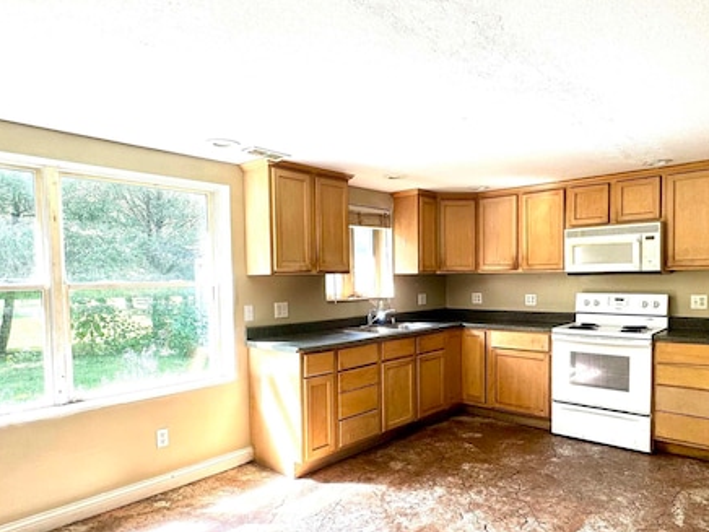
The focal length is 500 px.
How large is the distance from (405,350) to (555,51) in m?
2.77

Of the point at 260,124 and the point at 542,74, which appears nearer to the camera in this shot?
the point at 542,74

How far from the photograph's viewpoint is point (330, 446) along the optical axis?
11.7ft

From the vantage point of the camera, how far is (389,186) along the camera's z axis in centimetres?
475

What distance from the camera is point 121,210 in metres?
3.39

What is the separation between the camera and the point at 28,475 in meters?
2.82

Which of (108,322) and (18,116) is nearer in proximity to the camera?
(18,116)

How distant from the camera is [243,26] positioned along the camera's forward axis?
5.85 feet

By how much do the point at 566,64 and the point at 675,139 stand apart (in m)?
1.56

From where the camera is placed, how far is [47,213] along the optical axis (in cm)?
305

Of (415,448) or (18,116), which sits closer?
(18,116)

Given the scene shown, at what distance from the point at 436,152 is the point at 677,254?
7.04 ft

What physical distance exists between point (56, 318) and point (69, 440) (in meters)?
0.71

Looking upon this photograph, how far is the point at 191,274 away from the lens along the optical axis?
3722mm

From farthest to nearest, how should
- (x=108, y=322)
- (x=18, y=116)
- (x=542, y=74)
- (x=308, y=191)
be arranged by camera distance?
(x=308, y=191) → (x=108, y=322) → (x=18, y=116) → (x=542, y=74)

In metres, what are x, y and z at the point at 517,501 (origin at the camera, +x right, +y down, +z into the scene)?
(1.00, 1.45, 2.89)

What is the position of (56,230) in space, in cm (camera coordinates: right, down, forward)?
(-170, -19, 308)

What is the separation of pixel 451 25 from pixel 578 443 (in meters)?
3.47

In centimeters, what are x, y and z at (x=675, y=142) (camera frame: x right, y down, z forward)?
(209, -80, 312)

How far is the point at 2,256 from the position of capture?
9.55 ft

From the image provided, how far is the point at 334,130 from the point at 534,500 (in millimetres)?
2525

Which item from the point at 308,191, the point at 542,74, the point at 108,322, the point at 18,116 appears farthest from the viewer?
the point at 308,191

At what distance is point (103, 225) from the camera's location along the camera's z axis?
3300 mm
